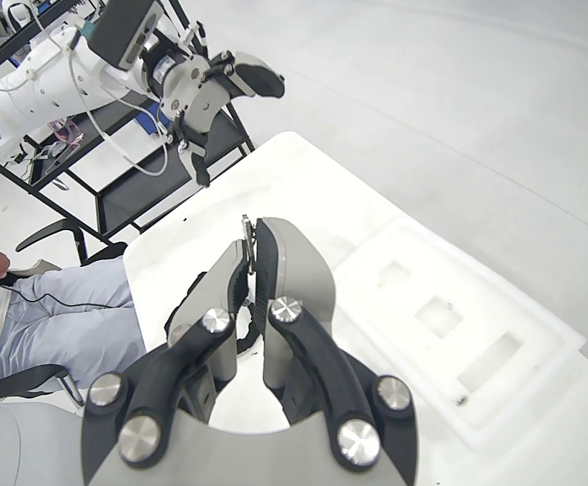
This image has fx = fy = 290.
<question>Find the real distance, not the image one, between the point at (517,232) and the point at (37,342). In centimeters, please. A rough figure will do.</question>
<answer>160 centimeters</answer>
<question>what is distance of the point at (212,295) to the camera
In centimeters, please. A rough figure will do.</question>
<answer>10 centimeters</answer>
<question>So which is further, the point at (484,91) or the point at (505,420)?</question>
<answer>the point at (484,91)</answer>
